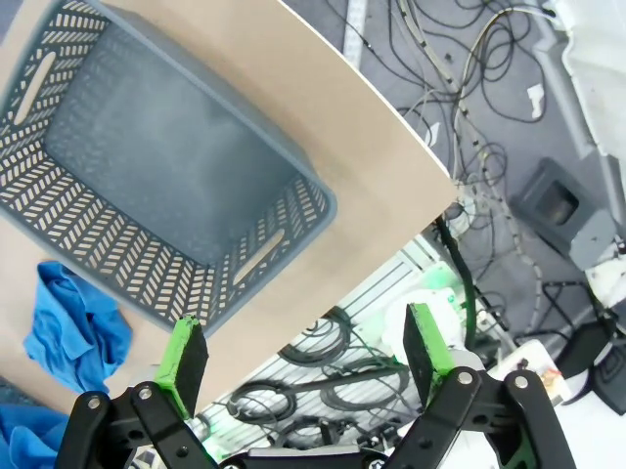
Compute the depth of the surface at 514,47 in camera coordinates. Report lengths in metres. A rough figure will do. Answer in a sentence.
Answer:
The surface at 514,47 has a depth from the camera of 1.12 m.
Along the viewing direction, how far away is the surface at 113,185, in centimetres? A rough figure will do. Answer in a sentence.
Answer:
The surface at 113,185 appears at a camera distance of 38 cm.
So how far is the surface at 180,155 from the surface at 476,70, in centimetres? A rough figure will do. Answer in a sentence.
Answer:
The distance of the surface at 180,155 from the surface at 476,70 is about 127 cm.
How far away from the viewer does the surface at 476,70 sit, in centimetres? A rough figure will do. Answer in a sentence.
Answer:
The surface at 476,70 appears at a camera distance of 118 cm.
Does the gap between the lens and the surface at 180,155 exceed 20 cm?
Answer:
Yes.
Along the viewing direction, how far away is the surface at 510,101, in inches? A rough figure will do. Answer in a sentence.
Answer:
From the lens, the surface at 510,101 is about 49 in away.
